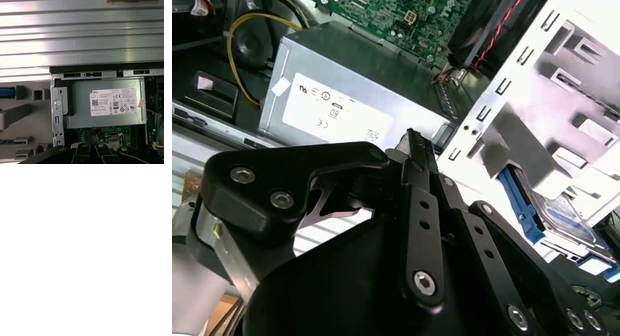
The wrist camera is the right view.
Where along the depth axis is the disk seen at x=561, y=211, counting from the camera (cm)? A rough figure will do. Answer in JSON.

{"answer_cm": 32}

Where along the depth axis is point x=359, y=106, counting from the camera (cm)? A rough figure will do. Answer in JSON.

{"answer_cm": 21}

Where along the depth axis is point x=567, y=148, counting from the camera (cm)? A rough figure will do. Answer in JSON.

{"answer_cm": 38}

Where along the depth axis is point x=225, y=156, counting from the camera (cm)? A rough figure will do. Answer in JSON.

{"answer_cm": 8}

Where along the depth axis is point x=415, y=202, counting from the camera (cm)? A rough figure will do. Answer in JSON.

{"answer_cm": 10}

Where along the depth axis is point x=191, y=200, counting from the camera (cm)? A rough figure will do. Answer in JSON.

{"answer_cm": 43}

